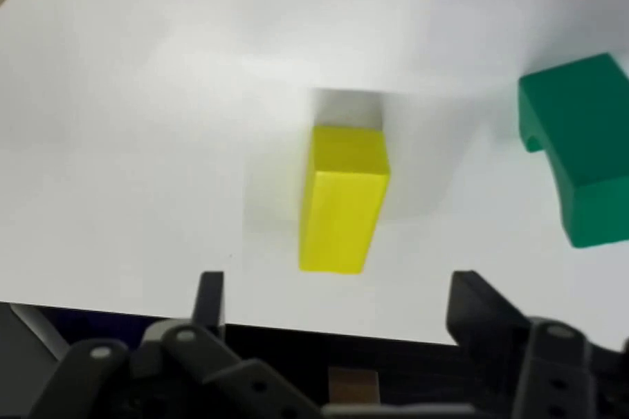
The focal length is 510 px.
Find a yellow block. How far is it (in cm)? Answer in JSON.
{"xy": [342, 214], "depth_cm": 20.2}
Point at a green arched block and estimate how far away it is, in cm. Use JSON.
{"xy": [609, 135], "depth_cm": 15.5}
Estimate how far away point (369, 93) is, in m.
0.198
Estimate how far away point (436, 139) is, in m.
0.212
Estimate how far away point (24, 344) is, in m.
0.852
